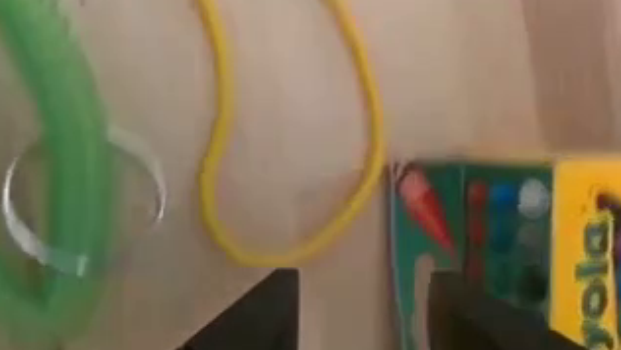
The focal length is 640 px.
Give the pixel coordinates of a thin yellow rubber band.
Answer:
(262, 61)

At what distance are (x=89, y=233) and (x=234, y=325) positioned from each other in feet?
0.10

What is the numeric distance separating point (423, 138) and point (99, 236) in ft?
0.23

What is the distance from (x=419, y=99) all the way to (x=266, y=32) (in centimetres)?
3.6

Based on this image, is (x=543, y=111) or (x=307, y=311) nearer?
(x=307, y=311)

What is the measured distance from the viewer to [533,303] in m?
0.12

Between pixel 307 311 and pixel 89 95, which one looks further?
pixel 307 311

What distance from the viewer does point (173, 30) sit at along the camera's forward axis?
0.11 metres

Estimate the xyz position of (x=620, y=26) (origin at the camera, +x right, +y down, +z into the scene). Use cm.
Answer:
(7.9, -3.8, 16.1)

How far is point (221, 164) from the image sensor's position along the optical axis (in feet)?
0.38

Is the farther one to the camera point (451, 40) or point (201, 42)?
point (451, 40)

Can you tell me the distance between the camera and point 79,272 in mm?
97

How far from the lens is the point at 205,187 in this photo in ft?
0.37

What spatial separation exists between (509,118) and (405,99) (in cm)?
2.9

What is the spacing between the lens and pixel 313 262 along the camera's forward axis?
0.408 ft

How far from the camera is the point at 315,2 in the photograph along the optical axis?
12.3 cm

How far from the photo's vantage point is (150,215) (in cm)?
11.0

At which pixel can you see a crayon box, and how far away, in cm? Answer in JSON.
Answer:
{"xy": [616, 305], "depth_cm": 12.2}

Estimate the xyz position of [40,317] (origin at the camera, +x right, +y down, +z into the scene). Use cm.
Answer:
(-4.2, 2.2, 9.9)
